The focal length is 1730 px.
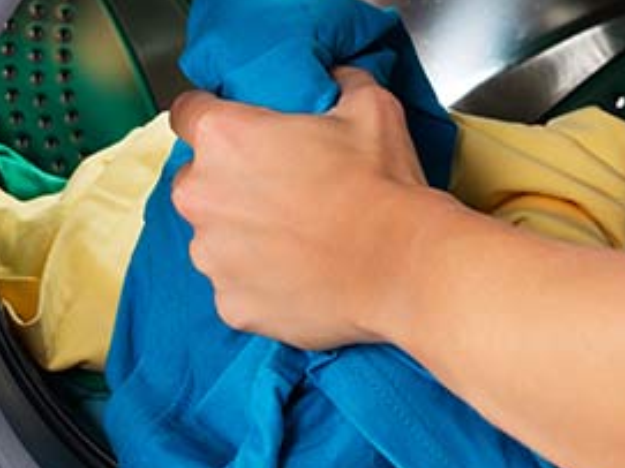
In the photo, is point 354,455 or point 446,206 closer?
point 446,206

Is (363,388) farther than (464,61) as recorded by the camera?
No

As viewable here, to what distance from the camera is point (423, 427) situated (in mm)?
865

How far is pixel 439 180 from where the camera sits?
993mm

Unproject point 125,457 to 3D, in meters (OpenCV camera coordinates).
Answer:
(-0.11, 0.13, 1.01)

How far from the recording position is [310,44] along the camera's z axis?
951 mm

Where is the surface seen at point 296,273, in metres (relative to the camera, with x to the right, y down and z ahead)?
(-0.01, 0.02, 0.80)

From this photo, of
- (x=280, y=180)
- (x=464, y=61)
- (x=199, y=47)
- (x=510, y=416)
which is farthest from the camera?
(x=464, y=61)

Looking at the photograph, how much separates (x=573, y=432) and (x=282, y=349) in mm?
292

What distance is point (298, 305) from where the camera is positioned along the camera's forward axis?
32.2 inches

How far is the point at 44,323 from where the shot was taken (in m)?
1.10

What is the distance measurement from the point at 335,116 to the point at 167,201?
0.20 metres

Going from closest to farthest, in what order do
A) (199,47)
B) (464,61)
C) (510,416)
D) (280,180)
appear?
(510,416), (280,180), (199,47), (464,61)

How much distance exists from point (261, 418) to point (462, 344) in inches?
10.2

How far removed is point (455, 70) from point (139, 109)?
0.24 m

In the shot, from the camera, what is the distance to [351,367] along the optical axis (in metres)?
0.86

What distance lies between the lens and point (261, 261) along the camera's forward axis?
0.82 m

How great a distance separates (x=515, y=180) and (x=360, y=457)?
0.18 m

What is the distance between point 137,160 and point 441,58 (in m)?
0.24

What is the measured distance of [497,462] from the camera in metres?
0.87

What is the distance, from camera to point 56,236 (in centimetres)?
116

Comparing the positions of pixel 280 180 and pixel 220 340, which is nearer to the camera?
pixel 280 180

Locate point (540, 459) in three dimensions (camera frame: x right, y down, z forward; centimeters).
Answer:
(11, 11, 88)
